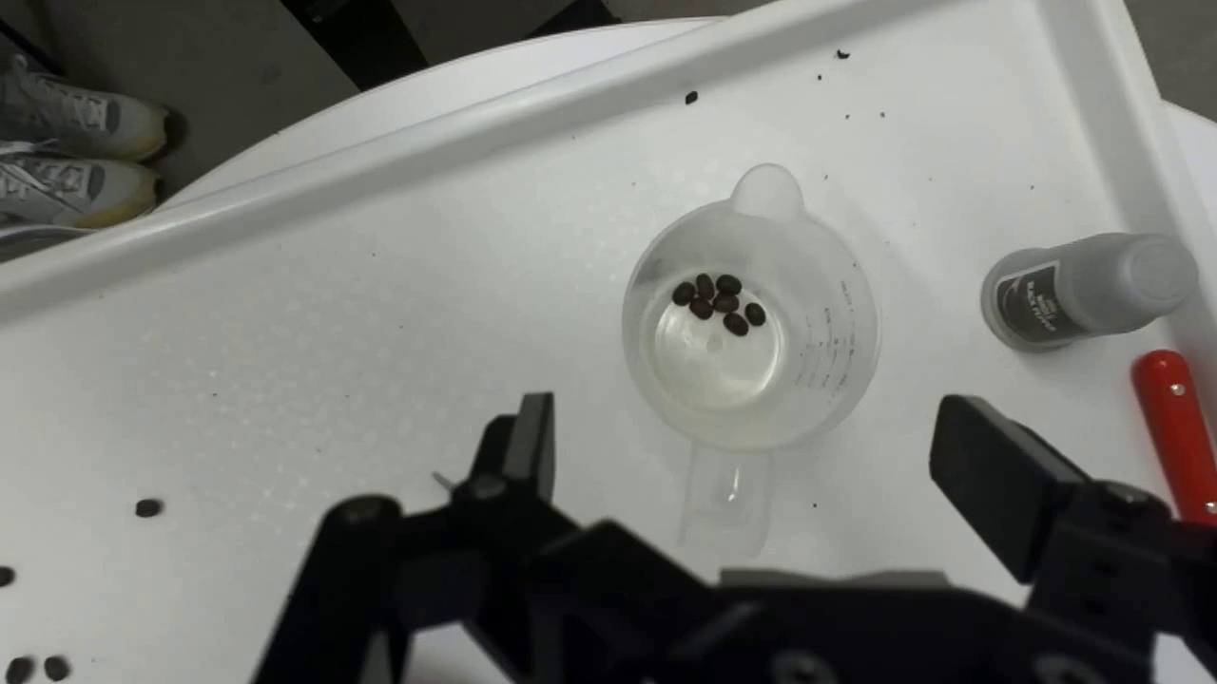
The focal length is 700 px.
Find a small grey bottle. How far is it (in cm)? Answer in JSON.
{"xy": [1088, 288], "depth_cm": 24.4}
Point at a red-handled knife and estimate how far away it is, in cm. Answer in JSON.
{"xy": [1164, 383], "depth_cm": 29.0}
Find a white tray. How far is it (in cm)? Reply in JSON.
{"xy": [272, 348], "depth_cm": 30.6}
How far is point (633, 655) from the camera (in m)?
0.082
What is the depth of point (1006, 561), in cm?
13.4
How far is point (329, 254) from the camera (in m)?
0.307
